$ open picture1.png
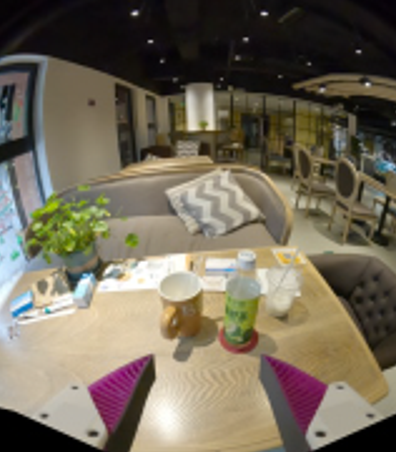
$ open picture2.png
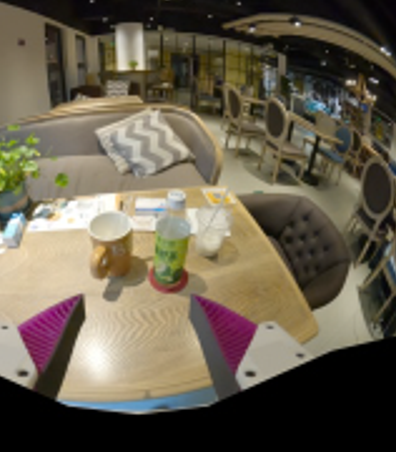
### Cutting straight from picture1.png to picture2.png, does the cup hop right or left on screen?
left

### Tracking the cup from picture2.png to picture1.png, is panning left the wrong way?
yes

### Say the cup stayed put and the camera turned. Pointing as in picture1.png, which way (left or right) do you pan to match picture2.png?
right

